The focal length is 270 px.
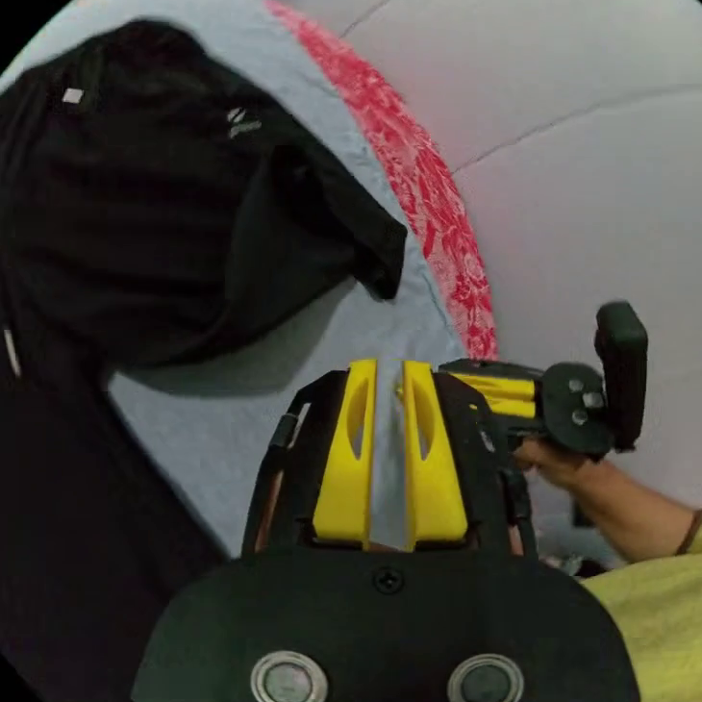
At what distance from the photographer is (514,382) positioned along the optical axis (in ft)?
0.548

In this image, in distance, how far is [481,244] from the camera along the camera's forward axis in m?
0.557

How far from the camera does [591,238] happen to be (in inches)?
15.17

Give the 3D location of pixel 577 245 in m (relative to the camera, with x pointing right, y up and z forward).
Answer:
(0.454, 0.230, 0.412)

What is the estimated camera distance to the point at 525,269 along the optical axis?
0.507 m

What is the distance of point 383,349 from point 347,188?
182mm

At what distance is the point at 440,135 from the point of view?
49.9 centimetres

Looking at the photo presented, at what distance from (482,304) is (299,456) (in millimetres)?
489

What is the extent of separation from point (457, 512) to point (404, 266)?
301 millimetres

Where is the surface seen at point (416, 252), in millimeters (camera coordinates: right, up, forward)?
(86, 134, 348)

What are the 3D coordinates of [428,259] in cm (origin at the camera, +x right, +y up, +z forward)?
(11.0, 13.6, 37.6)

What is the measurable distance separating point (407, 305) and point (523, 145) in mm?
479

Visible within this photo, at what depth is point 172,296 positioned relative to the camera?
0.147 meters

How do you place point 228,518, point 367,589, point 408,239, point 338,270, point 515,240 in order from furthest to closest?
point 515,240
point 408,239
point 338,270
point 228,518
point 367,589

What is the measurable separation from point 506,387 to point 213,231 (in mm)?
225

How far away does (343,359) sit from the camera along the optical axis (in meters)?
0.238

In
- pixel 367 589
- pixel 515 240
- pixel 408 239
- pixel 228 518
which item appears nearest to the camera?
pixel 367 589

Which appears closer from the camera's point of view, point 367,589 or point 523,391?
point 367,589

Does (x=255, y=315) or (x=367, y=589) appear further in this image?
(x=255, y=315)

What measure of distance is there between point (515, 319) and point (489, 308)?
0.426 ft

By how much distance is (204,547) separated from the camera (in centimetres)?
13.4

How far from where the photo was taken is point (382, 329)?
0.276 m

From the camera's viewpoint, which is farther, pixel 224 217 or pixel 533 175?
pixel 533 175
